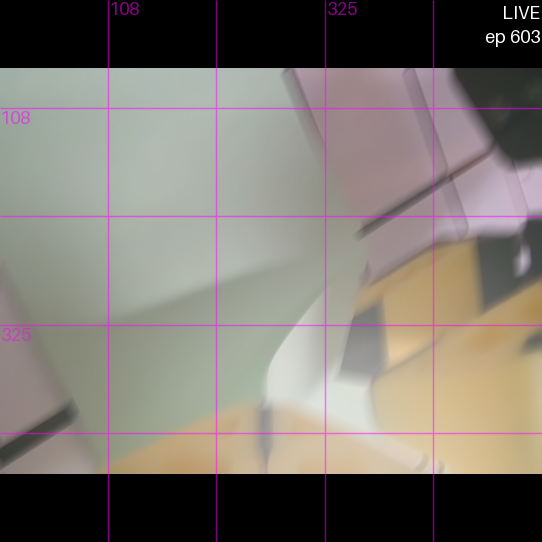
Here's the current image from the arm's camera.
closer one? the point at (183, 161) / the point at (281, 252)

The point at (183, 161)

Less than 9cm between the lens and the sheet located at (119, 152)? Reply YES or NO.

NO

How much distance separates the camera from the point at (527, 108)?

14.1cm

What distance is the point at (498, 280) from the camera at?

16.2cm

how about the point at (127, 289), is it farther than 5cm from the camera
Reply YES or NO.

YES

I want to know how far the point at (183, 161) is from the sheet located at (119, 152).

2.0cm

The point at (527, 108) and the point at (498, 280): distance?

5.7cm

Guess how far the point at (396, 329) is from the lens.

15.7cm

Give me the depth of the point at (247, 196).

15.2cm

